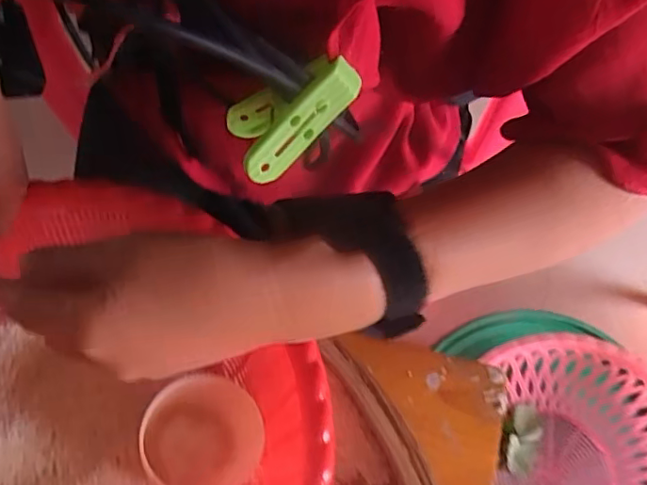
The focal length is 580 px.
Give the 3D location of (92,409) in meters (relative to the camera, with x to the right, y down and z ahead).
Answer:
(-0.170, 0.123, 0.425)

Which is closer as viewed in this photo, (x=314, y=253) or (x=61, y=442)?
(x=314, y=253)

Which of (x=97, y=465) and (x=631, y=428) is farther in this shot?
(x=631, y=428)

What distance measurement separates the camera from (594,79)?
25.0 cm

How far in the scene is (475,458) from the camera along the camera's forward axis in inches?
17.94

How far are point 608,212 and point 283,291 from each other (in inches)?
6.55

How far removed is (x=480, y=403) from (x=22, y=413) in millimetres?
350

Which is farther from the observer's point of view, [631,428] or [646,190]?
[631,428]

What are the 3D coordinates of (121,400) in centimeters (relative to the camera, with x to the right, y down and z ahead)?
(-15.0, 11.8, 42.8)

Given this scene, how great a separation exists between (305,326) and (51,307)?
4.66 inches

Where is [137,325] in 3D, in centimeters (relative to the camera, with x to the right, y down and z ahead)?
(-8.1, 3.6, 25.2)

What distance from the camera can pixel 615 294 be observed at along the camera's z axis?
3.707 feet

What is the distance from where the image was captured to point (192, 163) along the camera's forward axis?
0.514 metres

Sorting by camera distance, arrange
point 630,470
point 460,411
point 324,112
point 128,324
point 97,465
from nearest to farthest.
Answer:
point 324,112 → point 128,324 → point 97,465 → point 460,411 → point 630,470

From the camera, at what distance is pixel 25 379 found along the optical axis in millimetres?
429

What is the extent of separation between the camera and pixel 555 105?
29.7cm

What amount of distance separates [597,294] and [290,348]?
93.2 centimetres

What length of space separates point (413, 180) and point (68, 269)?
31.8 cm

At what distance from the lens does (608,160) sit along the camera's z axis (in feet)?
0.914

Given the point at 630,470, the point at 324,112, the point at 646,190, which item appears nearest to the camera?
the point at 324,112

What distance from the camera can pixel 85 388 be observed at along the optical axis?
0.429 m

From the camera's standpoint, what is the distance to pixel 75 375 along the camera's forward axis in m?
0.431

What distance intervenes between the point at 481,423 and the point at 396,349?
8.7cm
